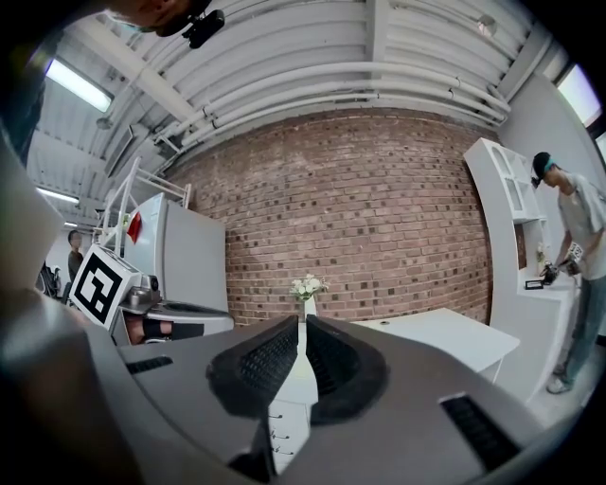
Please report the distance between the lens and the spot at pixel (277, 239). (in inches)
About 38.9 in from the camera.
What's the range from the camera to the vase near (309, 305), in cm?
Around 82.5 cm.
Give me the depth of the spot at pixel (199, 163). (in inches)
It's about 50.2 in away.
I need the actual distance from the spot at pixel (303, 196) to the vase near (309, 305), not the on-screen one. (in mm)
Around 728 mm.
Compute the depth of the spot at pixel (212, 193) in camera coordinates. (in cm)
The camera is 116.1 cm from the spot at pixel (212, 193).
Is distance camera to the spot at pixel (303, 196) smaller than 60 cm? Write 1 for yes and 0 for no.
0
